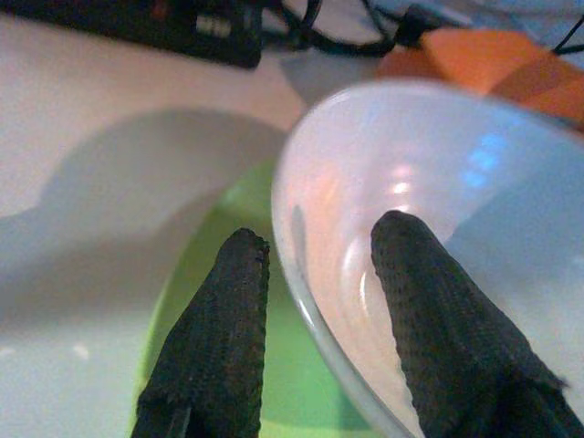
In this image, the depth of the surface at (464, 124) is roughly 6in.
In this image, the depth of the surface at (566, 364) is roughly 6in.
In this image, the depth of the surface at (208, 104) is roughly 9in.
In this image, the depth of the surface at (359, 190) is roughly 6in.
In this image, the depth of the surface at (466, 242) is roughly 7in.
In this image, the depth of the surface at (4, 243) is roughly 5in.
